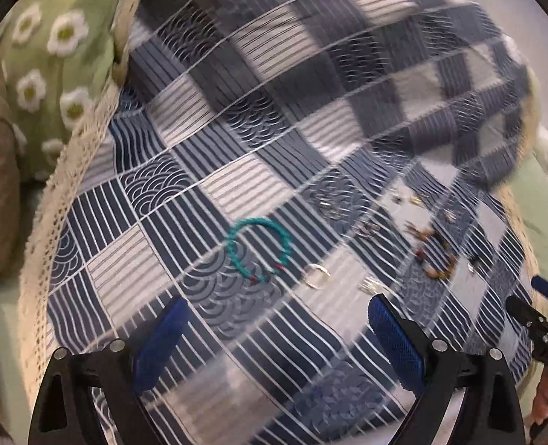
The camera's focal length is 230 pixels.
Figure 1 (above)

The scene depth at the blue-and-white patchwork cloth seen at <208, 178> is 24 centimetres.
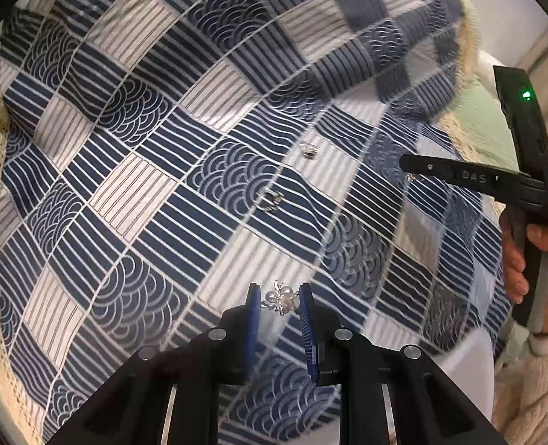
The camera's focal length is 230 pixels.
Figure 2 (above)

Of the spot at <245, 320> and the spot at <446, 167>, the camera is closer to the spot at <245, 320>.
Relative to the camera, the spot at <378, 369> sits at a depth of 6 centimetres.
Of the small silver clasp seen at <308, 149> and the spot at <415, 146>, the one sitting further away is the spot at <415, 146>.
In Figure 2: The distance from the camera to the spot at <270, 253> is 19 centimetres.
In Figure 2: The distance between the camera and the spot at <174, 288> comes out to 17 centimetres.
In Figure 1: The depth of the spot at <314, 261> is 21 centimetres.
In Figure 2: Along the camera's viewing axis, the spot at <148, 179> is 20 centimetres out.
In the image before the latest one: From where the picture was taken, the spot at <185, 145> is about 26 centimetres away.
